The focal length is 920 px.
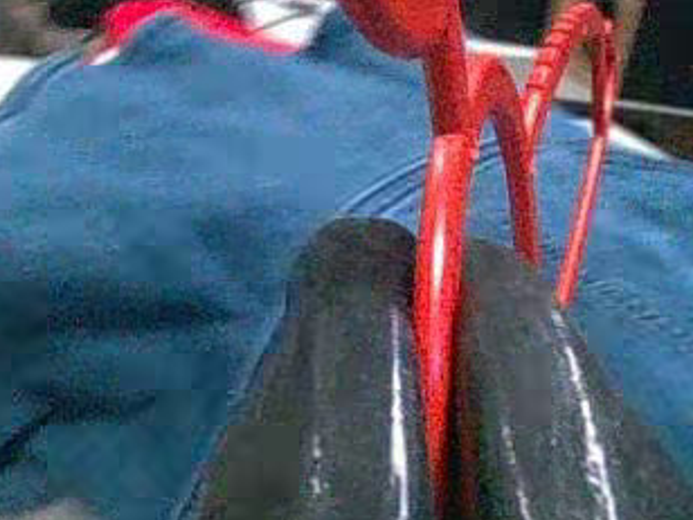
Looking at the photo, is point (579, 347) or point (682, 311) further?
point (682, 311)

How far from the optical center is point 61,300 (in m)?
0.223

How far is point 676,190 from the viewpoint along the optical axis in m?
0.437

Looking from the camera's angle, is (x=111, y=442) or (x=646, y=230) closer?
(x=111, y=442)

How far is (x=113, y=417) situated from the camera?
23.9cm

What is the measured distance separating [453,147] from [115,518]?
18.3 centimetres

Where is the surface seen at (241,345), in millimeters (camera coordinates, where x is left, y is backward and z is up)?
(27, -240, -22)

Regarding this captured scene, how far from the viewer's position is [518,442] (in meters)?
0.066

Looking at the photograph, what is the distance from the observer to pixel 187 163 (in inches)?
10.80

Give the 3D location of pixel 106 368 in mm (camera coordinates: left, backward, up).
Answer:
(61, -234, -27)

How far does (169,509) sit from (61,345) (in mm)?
50

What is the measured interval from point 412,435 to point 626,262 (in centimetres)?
25.1

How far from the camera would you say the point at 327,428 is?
6.4 cm

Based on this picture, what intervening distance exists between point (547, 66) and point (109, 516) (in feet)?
0.517

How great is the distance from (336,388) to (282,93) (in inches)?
11.41

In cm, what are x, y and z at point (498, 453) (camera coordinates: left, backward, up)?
(-1.1, -6.6, -1.4)

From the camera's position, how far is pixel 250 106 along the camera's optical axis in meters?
0.328

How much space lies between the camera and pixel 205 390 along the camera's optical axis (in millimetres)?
238

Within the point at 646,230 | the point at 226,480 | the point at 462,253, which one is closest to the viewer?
the point at 226,480

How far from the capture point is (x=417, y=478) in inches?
2.49

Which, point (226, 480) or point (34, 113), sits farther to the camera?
point (34, 113)

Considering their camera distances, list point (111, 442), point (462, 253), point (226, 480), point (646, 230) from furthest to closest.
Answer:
1. point (646, 230)
2. point (111, 442)
3. point (462, 253)
4. point (226, 480)
